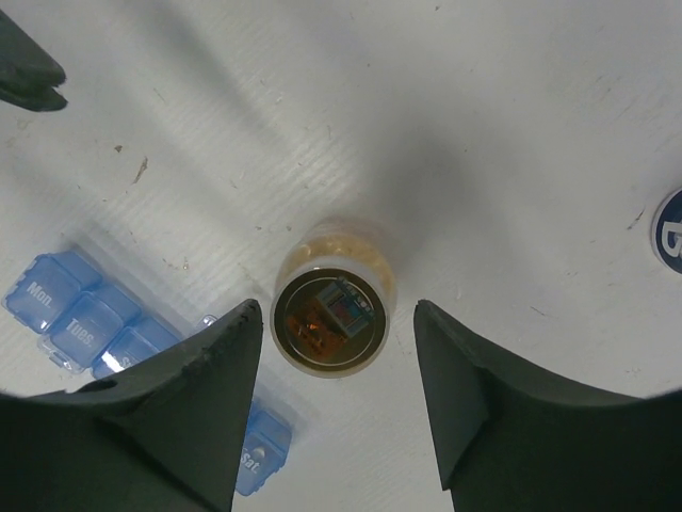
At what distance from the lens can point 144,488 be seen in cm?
6.6

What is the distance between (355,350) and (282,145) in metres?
0.126

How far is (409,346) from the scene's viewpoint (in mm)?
236

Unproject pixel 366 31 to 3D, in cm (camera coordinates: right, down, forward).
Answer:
(1.2, -11.3, 20.5)

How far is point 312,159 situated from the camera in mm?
218

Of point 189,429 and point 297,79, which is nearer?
point 189,429

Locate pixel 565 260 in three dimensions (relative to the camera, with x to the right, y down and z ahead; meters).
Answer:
(0.120, 0.001, 0.223)

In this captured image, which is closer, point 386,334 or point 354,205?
point 386,334

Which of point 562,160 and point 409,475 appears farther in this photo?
point 409,475

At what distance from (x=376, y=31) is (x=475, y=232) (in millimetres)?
114

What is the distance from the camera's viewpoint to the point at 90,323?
0.216 m

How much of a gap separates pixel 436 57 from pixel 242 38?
9.8 centimetres

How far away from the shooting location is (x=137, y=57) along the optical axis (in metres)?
0.212

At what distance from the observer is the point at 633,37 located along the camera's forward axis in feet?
0.657

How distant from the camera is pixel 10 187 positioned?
0.747 ft

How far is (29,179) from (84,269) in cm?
5.9

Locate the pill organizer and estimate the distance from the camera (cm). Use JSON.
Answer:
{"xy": [74, 316], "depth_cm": 21.6}

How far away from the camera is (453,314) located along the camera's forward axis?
231mm
